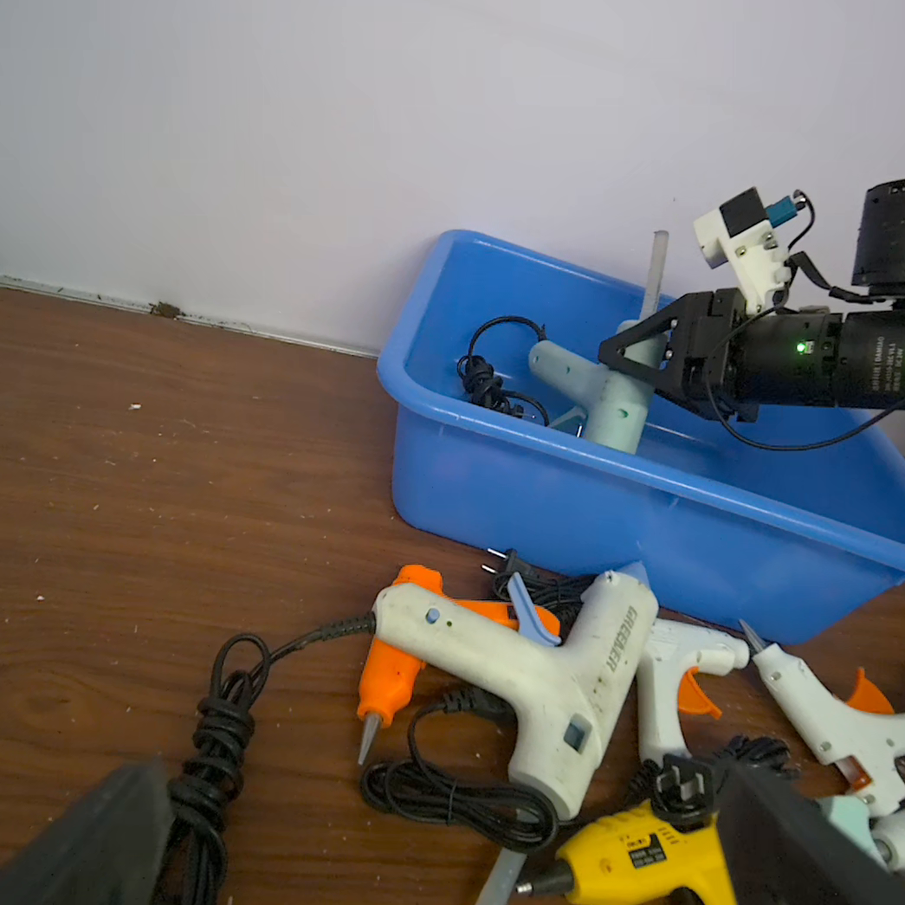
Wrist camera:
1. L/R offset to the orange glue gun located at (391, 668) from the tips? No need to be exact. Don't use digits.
left: two centimetres
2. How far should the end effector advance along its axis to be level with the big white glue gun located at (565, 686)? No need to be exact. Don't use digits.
sixteen centimetres
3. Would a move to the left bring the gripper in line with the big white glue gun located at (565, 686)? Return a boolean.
false
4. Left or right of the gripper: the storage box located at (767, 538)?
right
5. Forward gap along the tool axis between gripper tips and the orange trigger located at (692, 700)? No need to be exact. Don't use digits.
twenty centimetres
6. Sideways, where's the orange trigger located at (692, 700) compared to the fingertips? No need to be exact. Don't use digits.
right: seventeen centimetres
